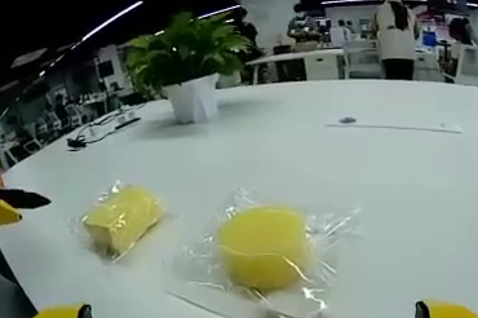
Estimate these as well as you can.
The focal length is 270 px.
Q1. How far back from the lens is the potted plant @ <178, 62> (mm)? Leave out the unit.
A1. 674

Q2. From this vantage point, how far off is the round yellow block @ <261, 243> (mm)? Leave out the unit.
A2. 220

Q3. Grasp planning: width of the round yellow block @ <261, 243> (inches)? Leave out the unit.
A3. 3.0

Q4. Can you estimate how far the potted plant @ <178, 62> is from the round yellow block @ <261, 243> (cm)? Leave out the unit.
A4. 63.5

